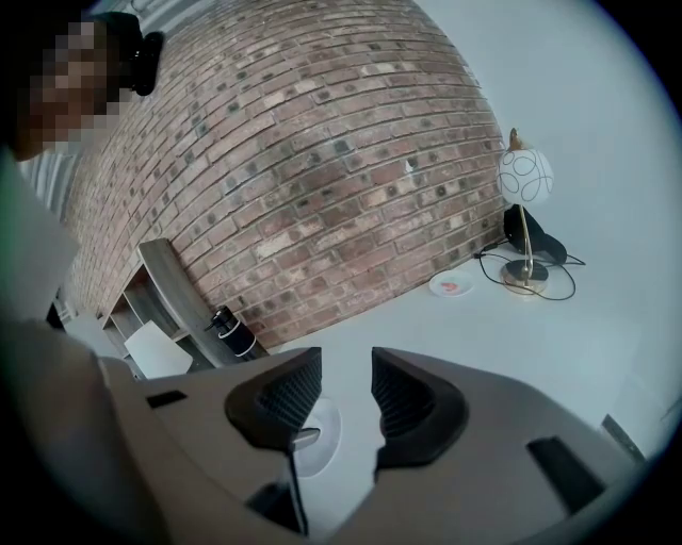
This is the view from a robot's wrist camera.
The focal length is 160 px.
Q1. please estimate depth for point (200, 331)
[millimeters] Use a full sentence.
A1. Looking through the camera, point (200, 331) is about 420 millimetres away.

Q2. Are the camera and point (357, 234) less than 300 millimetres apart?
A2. Nope

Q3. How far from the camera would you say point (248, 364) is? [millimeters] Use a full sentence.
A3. The scene depth at point (248, 364) is 55 millimetres.

